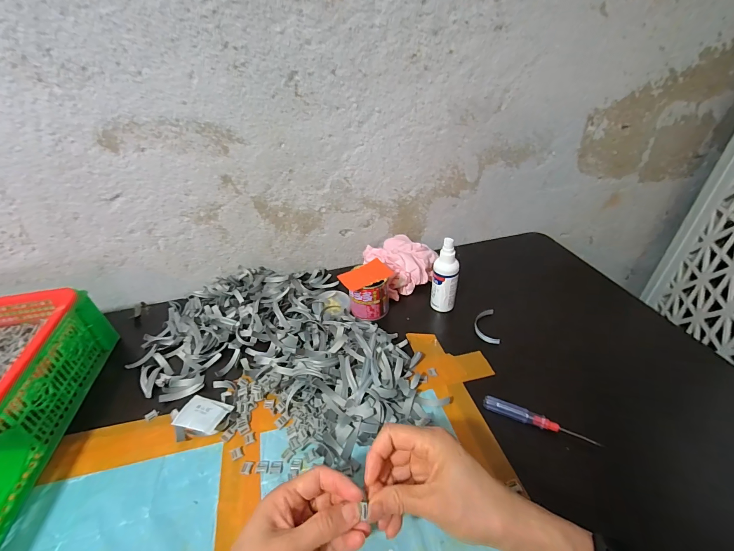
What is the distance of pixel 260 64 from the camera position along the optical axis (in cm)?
44.7

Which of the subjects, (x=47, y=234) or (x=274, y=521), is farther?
(x=47, y=234)

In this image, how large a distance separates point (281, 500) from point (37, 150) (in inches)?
21.37

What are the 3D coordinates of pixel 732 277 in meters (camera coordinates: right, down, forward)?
(0.658, 0.003, 0.583)

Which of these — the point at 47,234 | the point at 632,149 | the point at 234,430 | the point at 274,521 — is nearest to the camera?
the point at 274,521

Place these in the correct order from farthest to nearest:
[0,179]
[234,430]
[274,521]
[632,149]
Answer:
[632,149], [0,179], [234,430], [274,521]

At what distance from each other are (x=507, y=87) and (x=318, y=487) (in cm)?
63.0

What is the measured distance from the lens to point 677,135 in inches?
26.33

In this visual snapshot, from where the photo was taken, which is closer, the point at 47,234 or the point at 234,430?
the point at 234,430

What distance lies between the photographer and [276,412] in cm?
40.9

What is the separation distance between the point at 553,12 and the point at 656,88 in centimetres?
28.6

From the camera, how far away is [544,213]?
726 mm

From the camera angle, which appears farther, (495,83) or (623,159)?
(623,159)

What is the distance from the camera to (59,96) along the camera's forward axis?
414 millimetres

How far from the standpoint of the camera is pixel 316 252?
63.2cm

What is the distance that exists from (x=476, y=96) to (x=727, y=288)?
576 millimetres

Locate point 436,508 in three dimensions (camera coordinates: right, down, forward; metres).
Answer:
(0.053, 0.180, 0.251)

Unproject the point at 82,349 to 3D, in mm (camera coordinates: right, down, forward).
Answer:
(-407, 106, 464)

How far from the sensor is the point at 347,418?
38.7 centimetres

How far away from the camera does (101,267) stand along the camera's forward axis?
548 millimetres

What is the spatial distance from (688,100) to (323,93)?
0.714 metres

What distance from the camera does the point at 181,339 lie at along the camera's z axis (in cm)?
50.9

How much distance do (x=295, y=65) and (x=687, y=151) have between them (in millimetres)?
825
